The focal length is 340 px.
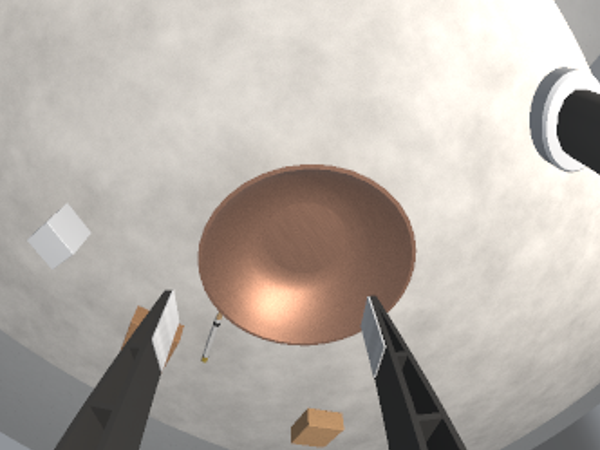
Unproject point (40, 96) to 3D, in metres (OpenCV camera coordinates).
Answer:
(-0.200, -0.108, 0.203)

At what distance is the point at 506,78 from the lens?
21.9 centimetres

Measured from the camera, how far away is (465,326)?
34.3 centimetres

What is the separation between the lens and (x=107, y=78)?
8.11 inches

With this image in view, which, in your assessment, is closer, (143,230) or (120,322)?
(143,230)

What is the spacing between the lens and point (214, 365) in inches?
13.95

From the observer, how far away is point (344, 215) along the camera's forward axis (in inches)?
10.47

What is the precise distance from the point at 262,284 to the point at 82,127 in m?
0.20

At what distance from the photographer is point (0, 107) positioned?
0.20 m

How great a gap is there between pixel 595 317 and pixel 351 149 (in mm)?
454

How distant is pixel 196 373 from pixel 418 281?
26.7cm

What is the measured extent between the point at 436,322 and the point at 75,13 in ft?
1.41

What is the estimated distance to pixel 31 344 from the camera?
337mm

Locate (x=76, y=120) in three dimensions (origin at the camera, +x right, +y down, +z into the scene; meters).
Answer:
(-0.169, -0.085, 0.217)

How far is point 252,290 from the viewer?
278 mm

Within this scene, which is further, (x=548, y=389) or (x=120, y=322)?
(x=548, y=389)
